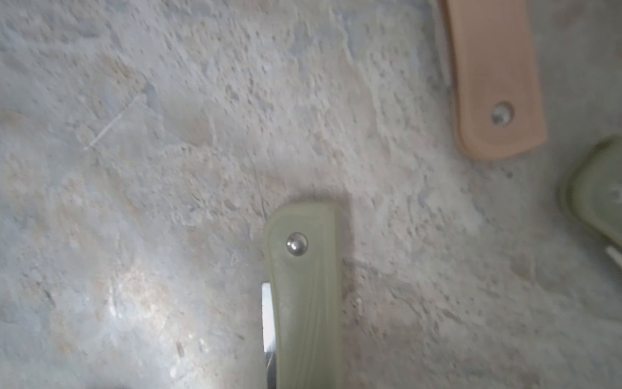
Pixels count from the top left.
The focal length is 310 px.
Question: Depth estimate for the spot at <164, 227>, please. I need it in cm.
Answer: 9.6

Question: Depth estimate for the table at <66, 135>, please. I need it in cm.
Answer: 9.6

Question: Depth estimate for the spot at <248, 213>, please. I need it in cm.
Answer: 9.6

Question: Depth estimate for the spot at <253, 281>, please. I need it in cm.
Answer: 9.6

